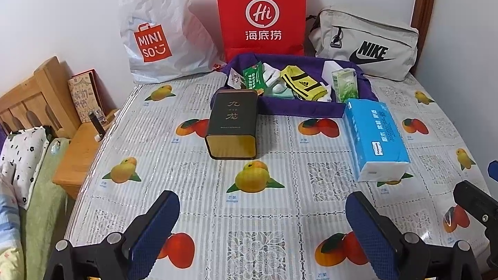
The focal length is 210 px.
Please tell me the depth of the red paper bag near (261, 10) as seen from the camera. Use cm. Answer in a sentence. In this image, the depth of the red paper bag near (261, 10) is roughly 47.8 cm.
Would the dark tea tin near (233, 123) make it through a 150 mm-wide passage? Yes.
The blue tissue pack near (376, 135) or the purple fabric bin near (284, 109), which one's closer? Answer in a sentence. In this photo, of the purple fabric bin near (284, 109) and the blue tissue pack near (376, 135), the one closer to the camera is the blue tissue pack.
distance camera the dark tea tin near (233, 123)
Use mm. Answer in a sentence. The dark tea tin near (233, 123) lies at roughly 335 mm from the camera.
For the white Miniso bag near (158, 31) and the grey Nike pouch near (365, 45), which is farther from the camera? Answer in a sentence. Between the grey Nike pouch near (365, 45) and the white Miniso bag near (158, 31), the one that lies farther from the camera is the grey Nike pouch.
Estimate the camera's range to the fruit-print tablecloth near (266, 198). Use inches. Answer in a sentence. The distance between the lens and the fruit-print tablecloth near (266, 198) is 12.2 in.
